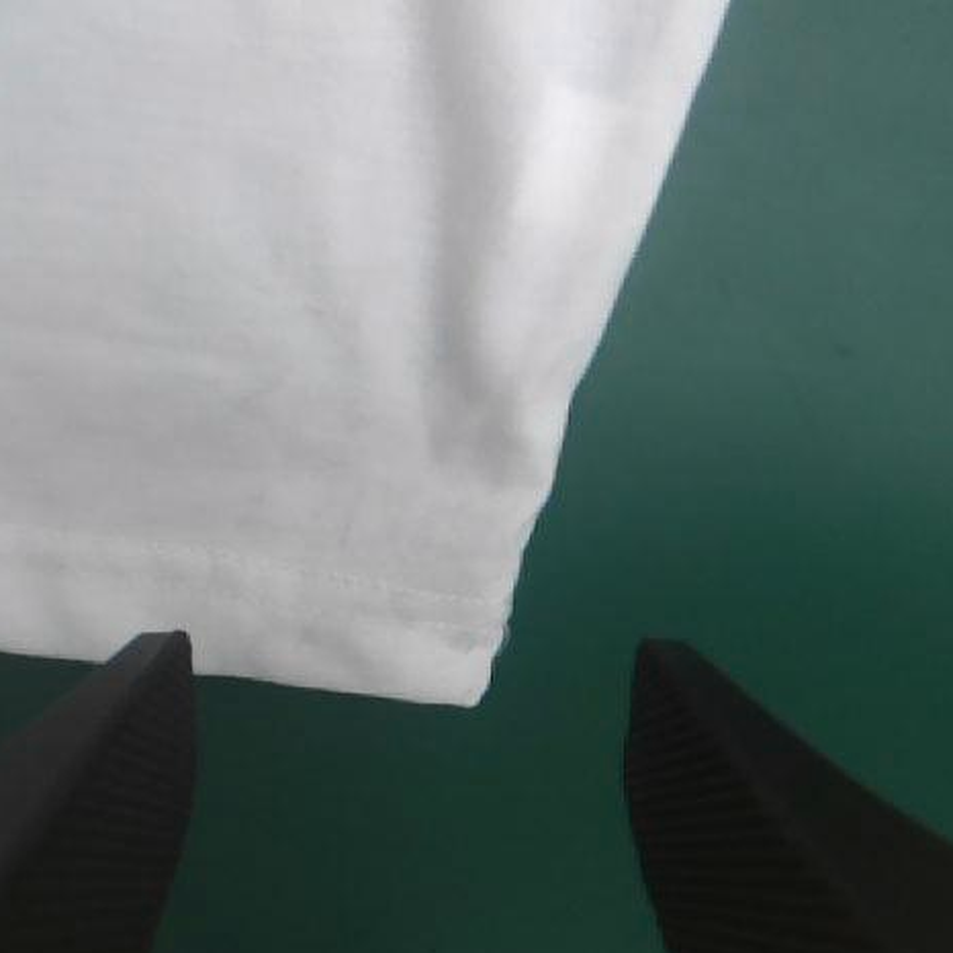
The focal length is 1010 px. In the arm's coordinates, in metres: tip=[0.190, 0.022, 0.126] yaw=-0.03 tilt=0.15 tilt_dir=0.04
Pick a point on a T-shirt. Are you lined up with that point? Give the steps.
T-shirt: at (160, 307)
Going straight down, the gripper lands at: (367, 532)
Error right in the picture ≈ -0.031 m
Error up in the picture ≈ 0.038 m
Picture right, in the arm's axes = (cos(yaw), sin(yaw)) = (cos(-0.03), sin(-0.03)) = (1.000, -0.030)
Picture up, in the arm's axes = (-sin(yaw), cos(yaw)) = (0.030, 1.000)
Move = error right * picture right + error up * picture up = -0.031 * (1.000, -0.030) + 0.038 * (0.030, 1.000) = (-0.030, 0.039) m
New position = tip + move = (0.190, 0.022) + (-0.030, 0.039) = (0.160, 0.061) m
Length of the move = sqrt((-0.030)^2 + 0.039^2) = 0.049 m
Lined up (within 0.02 m)? 0.049 >= 0.02, so no
